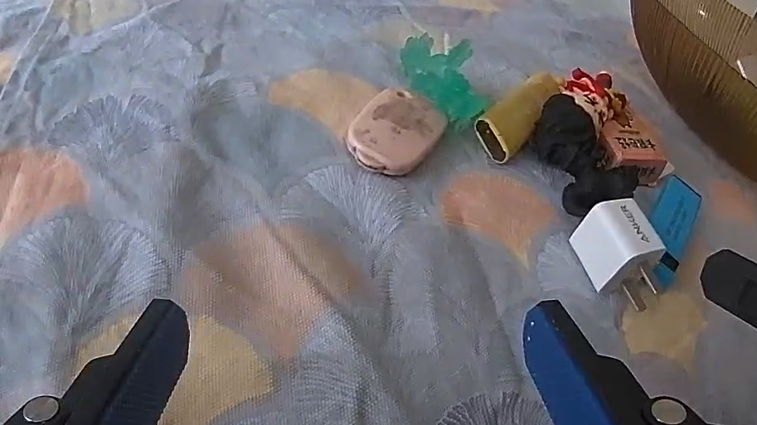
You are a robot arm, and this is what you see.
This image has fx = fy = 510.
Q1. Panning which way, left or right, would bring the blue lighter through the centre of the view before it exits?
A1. Right.

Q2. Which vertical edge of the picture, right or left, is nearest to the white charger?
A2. Right.

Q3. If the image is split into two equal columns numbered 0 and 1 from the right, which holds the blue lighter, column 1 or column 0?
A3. Column 0.

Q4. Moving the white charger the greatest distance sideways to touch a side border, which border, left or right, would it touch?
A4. Left.

